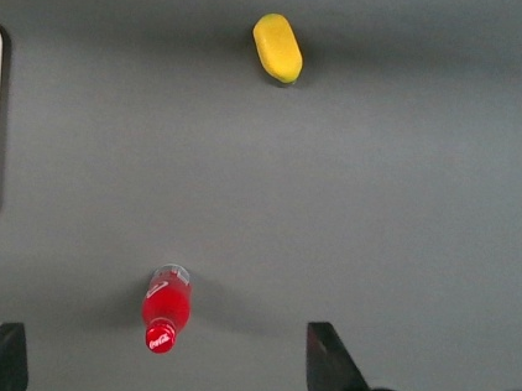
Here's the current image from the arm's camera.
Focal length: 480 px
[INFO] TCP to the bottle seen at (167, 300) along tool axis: 327 mm
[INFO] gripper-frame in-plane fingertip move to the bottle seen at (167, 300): left by 17 mm, then down by 127 mm
